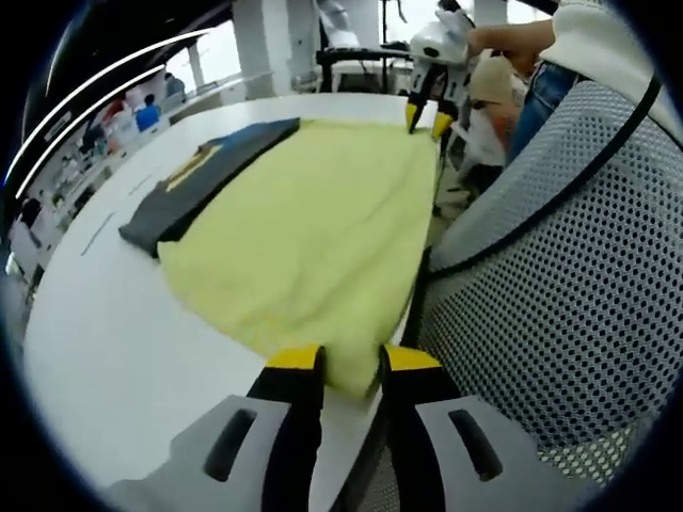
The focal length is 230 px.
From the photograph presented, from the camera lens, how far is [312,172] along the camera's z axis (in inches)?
9.64

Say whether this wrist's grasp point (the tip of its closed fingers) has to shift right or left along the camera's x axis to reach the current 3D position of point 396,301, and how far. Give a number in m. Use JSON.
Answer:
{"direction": "right", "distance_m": 0.031}

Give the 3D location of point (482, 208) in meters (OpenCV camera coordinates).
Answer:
(0.087, -0.028, 0.129)

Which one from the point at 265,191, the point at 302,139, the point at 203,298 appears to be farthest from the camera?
the point at 302,139

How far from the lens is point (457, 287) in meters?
0.130

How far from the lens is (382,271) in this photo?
15.5cm

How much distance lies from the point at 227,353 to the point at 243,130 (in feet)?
1.397

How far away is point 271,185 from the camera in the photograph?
0.234 metres

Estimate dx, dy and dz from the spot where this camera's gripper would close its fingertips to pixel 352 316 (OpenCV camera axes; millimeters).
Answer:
(4, -11, 11)

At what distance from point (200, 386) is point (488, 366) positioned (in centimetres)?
16.9

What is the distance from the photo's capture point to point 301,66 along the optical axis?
10.566ft

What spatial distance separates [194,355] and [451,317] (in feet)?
0.566

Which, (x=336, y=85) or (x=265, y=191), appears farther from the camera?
(x=336, y=85)

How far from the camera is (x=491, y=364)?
82 mm

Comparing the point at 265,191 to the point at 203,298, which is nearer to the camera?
the point at 203,298

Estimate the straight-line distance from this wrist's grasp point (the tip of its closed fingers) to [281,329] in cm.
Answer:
4.2

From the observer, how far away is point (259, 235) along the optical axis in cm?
18.4

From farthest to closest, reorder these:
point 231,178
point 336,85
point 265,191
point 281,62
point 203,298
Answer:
1. point 281,62
2. point 336,85
3. point 231,178
4. point 265,191
5. point 203,298

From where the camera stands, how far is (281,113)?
1.443 feet

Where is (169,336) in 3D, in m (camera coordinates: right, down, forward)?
(-0.143, 0.067, 0.125)

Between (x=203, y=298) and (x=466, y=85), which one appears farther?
(x=466, y=85)

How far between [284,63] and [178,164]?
13.703ft

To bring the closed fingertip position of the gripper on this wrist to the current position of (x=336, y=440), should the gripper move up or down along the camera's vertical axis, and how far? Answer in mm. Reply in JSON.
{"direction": "down", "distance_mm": 50}

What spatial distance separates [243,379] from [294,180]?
0.200 metres

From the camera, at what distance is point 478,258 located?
0.396ft

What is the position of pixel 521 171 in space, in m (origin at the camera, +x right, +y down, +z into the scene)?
(0.099, -0.047, 0.098)

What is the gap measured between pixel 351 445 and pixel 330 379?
0.136 ft
